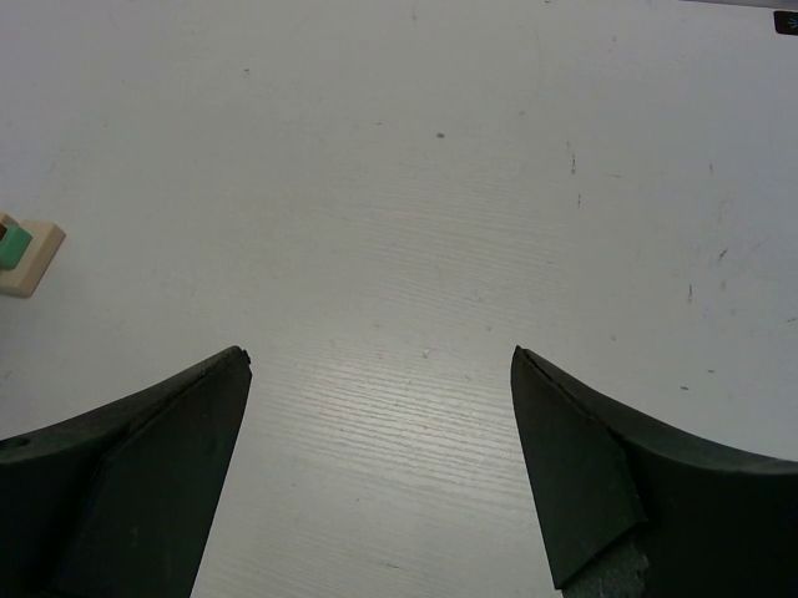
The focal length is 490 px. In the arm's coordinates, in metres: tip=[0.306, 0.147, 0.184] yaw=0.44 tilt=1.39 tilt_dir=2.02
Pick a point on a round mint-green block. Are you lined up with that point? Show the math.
Round mint-green block: pixel (15, 242)
Spot straight below the gripper: (412, 465)
Error right in the image ≈ -0.298 m
Error up in the image ≈ 0.161 m
Image right, in the arm's axes = (cos(yaw), sin(yaw)) = (cos(0.44), sin(0.44)) = (0.905, 0.426)
Image up, in the arm's axes = (-sin(yaw), cos(yaw)) = (-0.426, 0.905)
Move = error right × image right + error up × image up = -0.298 × (0.905, 0.426) + 0.161 × (-0.426, 0.905) = (-0.338, 0.019) m
New position = tip + move = (0.306, 0.147) + (-0.338, 0.019) = (-0.032, 0.166) m
Length of the move = √((-0.338)² + 0.019²) = 0.339 m
Lined up (within 0.02 m)? 0.339 ≥ 0.02, so no
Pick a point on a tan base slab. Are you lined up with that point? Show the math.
Tan base slab: pixel (20, 280)
Spot straight below the gripper: (412, 465)
Error right in the image ≈ -0.294 m
Error up in the image ≈ 0.134 m
Image right, in the arm's axes = (cos(yaw), sin(yaw)) = (cos(0.44), sin(0.44)) = (0.905, 0.426)
Image up, in the arm's axes = (-sin(yaw), cos(yaw)) = (-0.426, 0.905)
Move = error right × image right + error up × image up = -0.294 × (0.905, 0.426) + 0.134 × (-0.426, 0.905) = (-0.323, -0.004) m
New position = tip + move = (0.306, 0.147) + (-0.323, -0.004) = (-0.017, 0.143) m
Length of the move = √((-0.323)² + (-0.004)²) = 0.323 m
Lined up (within 0.02 m)? 0.323 ≥ 0.02, so no
